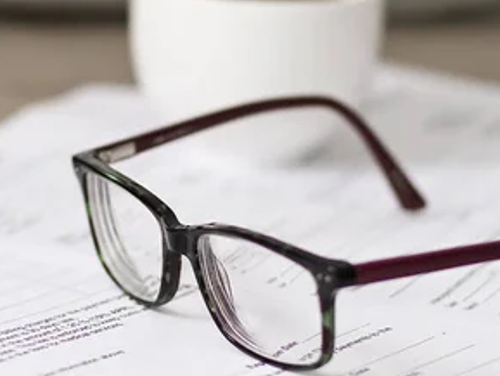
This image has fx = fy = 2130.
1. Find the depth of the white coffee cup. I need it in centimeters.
68.5
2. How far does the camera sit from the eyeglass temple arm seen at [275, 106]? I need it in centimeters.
67.6
